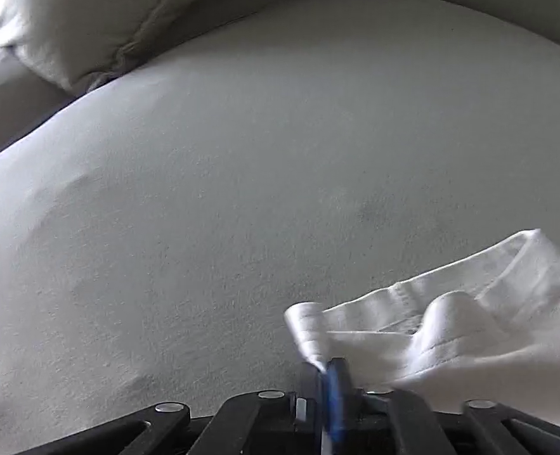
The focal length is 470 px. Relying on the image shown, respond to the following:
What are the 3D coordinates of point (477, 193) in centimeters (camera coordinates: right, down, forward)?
(10.4, -1.9, 23.3)

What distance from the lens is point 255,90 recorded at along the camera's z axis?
0.31 metres

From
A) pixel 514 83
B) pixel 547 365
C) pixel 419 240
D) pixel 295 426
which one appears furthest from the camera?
pixel 514 83

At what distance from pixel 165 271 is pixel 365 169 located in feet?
0.38

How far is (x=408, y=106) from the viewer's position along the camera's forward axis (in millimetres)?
291

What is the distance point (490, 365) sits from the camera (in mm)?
153

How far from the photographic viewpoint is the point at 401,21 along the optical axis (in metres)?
0.39

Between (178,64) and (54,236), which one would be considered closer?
(54,236)

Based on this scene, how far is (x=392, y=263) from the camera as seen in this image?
0.20 meters

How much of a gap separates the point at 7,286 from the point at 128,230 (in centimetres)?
7.1

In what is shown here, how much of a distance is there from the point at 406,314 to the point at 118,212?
154 millimetres

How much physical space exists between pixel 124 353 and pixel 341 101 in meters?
0.20

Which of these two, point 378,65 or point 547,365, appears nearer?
point 547,365

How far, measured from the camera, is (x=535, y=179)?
239 millimetres

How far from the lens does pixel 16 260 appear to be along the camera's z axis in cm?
22.1

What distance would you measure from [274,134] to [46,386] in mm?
183

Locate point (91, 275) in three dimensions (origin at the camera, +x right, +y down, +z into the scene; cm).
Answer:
(-9.0, 2.1, 21.0)

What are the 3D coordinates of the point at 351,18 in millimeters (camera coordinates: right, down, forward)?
(61, -190, 394)

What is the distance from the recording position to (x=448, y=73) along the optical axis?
320mm

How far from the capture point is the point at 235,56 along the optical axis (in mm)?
349

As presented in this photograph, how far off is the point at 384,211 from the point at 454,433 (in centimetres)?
14.9

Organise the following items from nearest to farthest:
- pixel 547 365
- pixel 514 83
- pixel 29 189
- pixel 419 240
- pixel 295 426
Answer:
1. pixel 295 426
2. pixel 547 365
3. pixel 419 240
4. pixel 29 189
5. pixel 514 83
